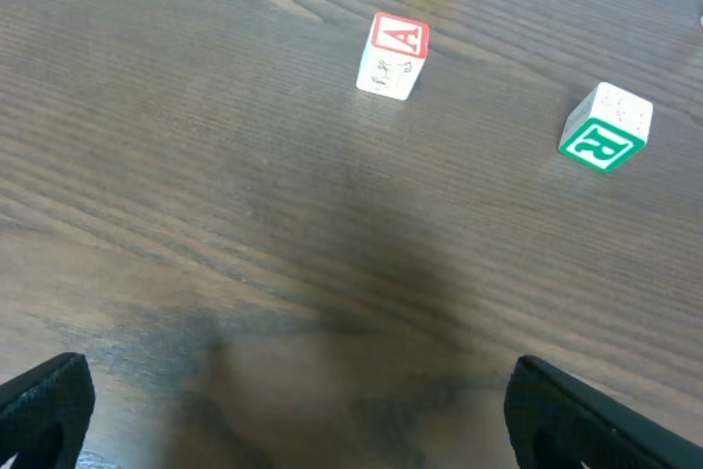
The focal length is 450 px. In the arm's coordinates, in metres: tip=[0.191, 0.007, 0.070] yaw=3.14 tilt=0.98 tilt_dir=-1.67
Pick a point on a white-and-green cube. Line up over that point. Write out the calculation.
White-and-green cube: pixel (609, 121)
Spot straight below the gripper: (260, 421)
Error right in the image ~ 0.167 m
Error up in the image ~ 0.138 m
Image right, in the arm's axes = (cos(yaw), sin(yaw)) = (cos(3.14), sin(3.14)) = (-1.000, 0.002)
Image up, in the arm's axes = (-sin(yaw), cos(yaw)) = (-0.002, -1.000)
Move = error right * image right + error up * image up = 0.167 * (-1.000, 0.002) + 0.138 * (-0.002, -1.000) = (-0.167, -0.138) m
Goal = tip + move = (0.191, 0.007) + (-0.167, -0.138) = (0.024, -0.131) m
Distance to move = sqrt((-0.167)**2 + (-0.138)**2) = 0.217 m
Lined up before moving (within 0.02 m)? 0.217 >= 0.02, so no
